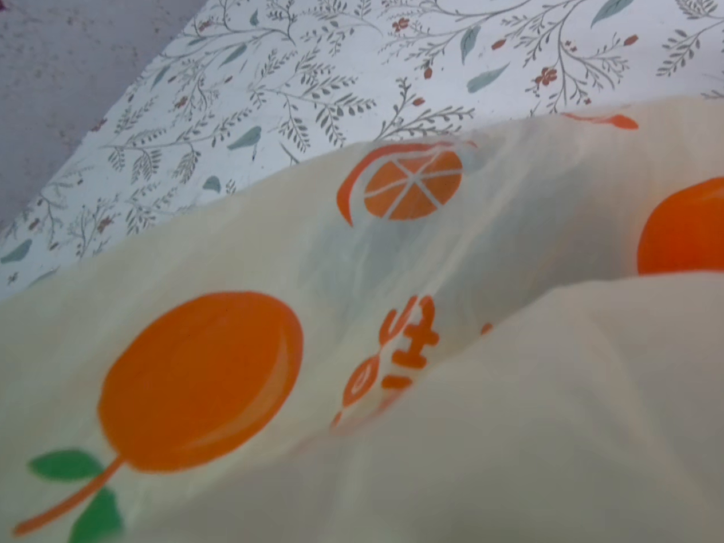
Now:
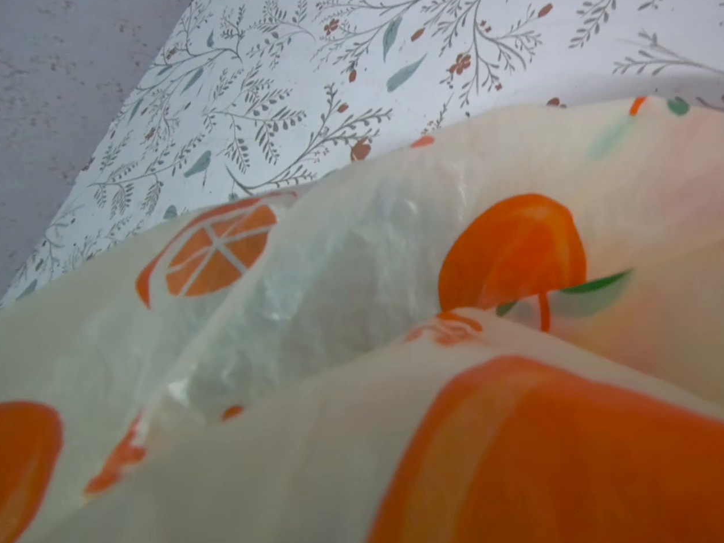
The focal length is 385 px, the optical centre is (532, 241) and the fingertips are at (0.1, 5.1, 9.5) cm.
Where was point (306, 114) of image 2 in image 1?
[376, 103]
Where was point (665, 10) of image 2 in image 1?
out of view
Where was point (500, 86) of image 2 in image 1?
[589, 101]
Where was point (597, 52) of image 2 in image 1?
[684, 83]
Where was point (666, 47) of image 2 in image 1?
out of view
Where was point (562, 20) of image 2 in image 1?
[648, 51]
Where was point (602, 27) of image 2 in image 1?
[688, 62]
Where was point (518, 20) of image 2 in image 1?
[604, 45]
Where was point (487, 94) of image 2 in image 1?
[576, 106]
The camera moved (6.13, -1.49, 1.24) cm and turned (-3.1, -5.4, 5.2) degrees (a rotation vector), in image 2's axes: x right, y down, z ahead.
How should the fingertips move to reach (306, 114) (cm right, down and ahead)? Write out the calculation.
In image 1: (376, 103)
Lens distortion: small
Without the rotation = (376, 103) rotated by (3.1, 5.4, -5.2) degrees = (402, 97)
Parallax in x = 402 - 306 = 96 px
Pixels from centre = 402 - 532 = -130 px
Depth = (focal length * move right - pixels from centre * move ahead) / parallax = (385 * 6.13 - (-130) * 1.24) / 96 = (2360.05 - (-161.2)) / 96 = 2521.25 / 96 = 26.3 cm
Right of the camera: about -15.5 cm
Down from the camera: about -8.0 cm
From the fingertips = (right, down, depth) - fingertips = (-15.5, -8.0, 26.3) - (0.1, 5.1, 9.5) = (-15.6, -13.1, 16.8) cm
Between the fingers? no
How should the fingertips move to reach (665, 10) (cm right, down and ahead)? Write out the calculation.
In image 1: out of view, so can't triangulate
Depth: about 17.1 cm
Right of the camera: about 5.9 cm
Down from the camera: about -9.5 cm
From the fingertips = (right, down, depth) - fingertips = (5.9, -9.5, 17.1) - (0.1, 5.1, 9.5) = (5.8, -14.6, 7.6) cm
Between the fingers? no
